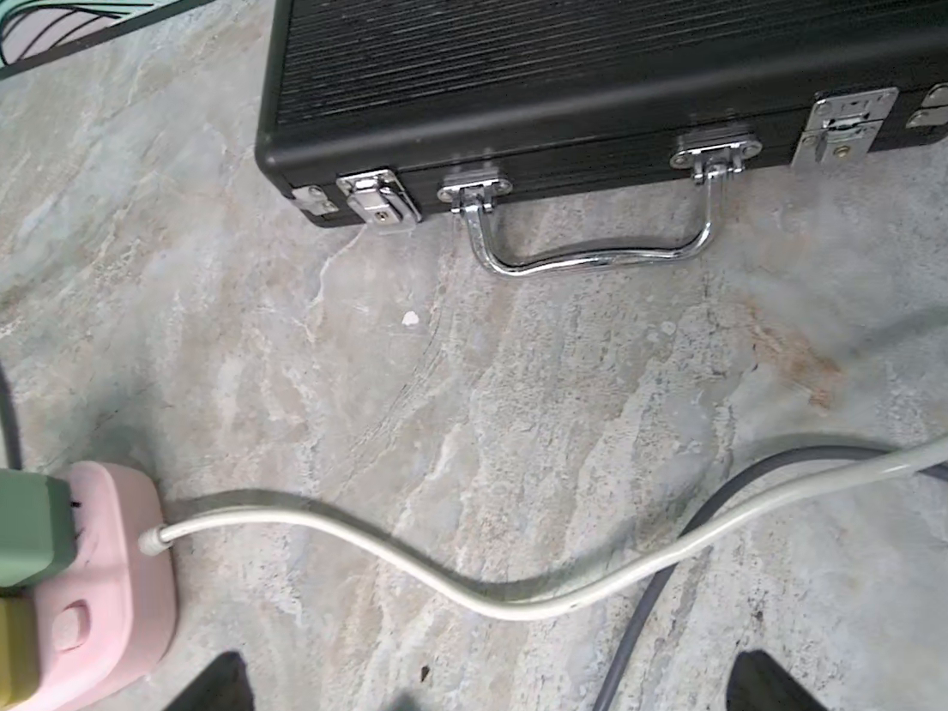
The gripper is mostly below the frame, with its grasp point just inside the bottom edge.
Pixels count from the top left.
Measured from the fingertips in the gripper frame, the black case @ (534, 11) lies two centimetres to the right, ten centimetres up and twenty-two centimetres forward.
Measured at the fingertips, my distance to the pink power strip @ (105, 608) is twenty-three centimetres.
